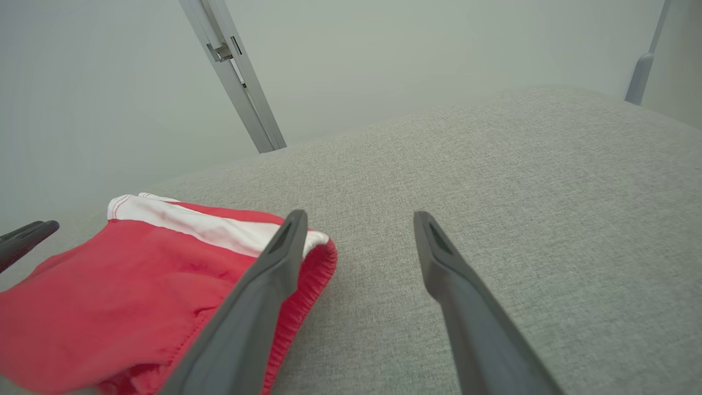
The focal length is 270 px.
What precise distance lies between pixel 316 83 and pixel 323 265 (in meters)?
0.536

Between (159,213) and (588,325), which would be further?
(159,213)

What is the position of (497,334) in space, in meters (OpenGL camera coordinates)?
(0.033, -0.032, -0.061)

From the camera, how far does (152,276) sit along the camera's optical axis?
0.216 metres

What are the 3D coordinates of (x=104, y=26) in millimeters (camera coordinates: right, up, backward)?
(-488, 338, -506)

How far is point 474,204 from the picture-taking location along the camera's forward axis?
0.204 metres

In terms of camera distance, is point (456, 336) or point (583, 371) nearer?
point (456, 336)

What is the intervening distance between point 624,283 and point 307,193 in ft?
0.754

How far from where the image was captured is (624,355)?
0.378ft

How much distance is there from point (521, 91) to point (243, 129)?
573 millimetres

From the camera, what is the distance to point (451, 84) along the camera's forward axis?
2.082 ft

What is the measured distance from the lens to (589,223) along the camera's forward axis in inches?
6.65

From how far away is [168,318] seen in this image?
7.10 inches

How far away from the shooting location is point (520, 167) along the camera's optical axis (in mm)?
224

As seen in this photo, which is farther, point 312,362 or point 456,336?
point 312,362

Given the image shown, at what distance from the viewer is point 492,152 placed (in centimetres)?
24.9

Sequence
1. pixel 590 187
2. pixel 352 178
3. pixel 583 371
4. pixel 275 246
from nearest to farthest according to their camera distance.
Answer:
1. pixel 275 246
2. pixel 583 371
3. pixel 590 187
4. pixel 352 178

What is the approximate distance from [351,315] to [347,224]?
7.5cm

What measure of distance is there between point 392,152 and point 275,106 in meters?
0.440

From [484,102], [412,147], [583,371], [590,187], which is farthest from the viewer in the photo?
[484,102]

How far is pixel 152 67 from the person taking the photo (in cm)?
55.8

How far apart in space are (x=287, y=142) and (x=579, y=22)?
0.729m

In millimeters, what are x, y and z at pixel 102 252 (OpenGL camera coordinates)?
(-242, -55, -254)
